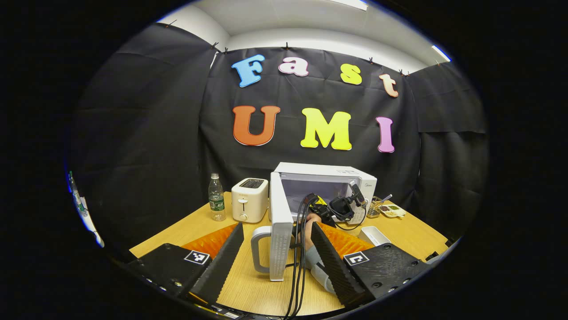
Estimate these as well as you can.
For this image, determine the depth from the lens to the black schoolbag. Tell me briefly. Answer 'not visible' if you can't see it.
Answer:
not visible
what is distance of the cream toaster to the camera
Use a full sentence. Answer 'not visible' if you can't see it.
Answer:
The distance from the camera to the cream toaster is 47.1 cm.
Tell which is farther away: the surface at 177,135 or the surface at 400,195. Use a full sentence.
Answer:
Of the surface at 177,135 and the surface at 400,195, the more remote from the camera is the surface at 400,195.
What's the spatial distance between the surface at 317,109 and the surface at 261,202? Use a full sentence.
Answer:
The actual distance between the surface at 317,109 and the surface at 261,202 is close to 71.3 cm.
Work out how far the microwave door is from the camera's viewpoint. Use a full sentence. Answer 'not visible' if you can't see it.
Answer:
From the lens, the microwave door is about 16.6 cm away.
